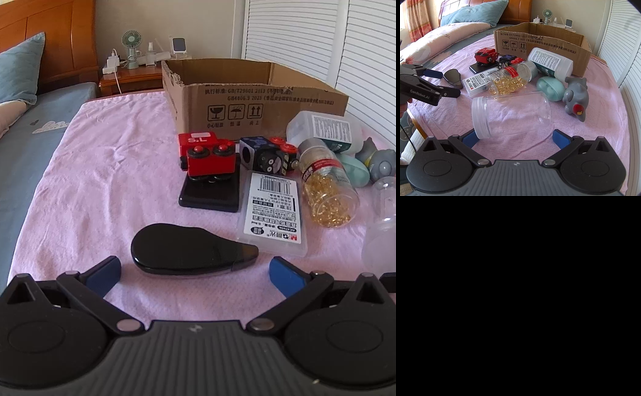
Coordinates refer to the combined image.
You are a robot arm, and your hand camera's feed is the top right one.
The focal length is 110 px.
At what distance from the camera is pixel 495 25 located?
87.3 cm

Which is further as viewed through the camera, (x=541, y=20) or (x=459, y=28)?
(x=541, y=20)

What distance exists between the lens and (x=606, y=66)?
32.5 centimetres

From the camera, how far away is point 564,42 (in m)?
0.200

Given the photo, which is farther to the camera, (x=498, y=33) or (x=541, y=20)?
(x=541, y=20)

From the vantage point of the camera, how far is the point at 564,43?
0.202 m

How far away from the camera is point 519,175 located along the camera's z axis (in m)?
0.046

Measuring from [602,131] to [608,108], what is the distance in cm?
6.9

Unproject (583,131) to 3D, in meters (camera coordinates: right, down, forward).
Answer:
(0.107, 0.044, 0.153)

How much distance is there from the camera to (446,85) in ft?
0.725

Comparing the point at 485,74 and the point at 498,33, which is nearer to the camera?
the point at 485,74

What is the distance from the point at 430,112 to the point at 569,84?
264mm

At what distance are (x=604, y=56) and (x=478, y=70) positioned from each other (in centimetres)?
117.2

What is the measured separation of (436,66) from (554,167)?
406 mm

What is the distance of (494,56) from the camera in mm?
250

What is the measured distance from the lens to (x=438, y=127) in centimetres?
14.9

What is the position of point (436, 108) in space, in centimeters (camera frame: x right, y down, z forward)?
(-15.3, 0.9, 17.6)
